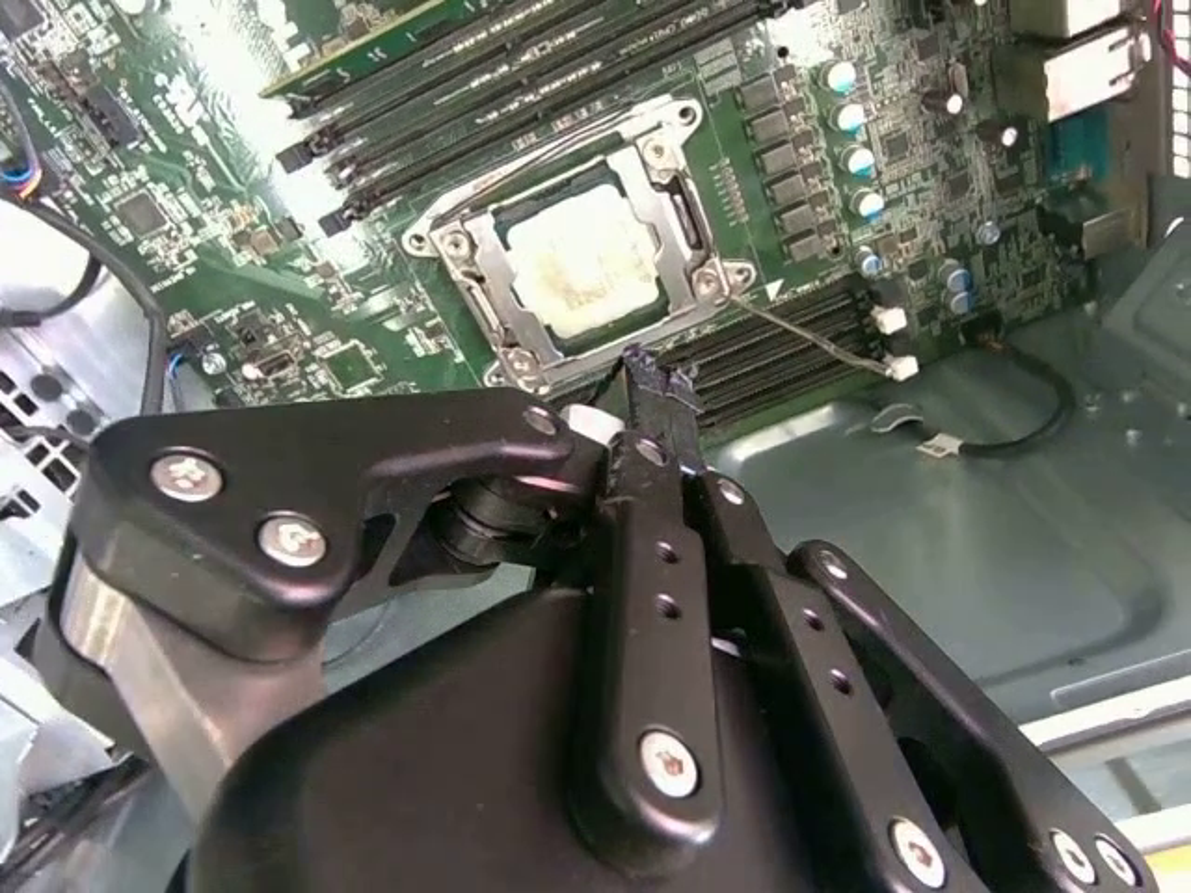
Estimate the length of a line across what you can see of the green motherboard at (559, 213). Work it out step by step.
True span ≈ 31.7 cm
Edge pixels: (69, 213), (1046, 213)
Span in the image = 1046 − 69 = 977 px
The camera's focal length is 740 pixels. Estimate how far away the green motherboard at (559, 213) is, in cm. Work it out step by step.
Distance from the camera = focal length × true span / span in the image = 740 × 31.7 / 977 = 24.0 cm
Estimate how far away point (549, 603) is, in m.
0.084
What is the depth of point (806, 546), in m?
0.119
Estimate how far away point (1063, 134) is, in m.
0.227
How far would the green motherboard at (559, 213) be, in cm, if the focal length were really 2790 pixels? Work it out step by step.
Distance from the camera = focal length × true span / span in the image = 2790 × 31.7 / 977 = 90.5 cm
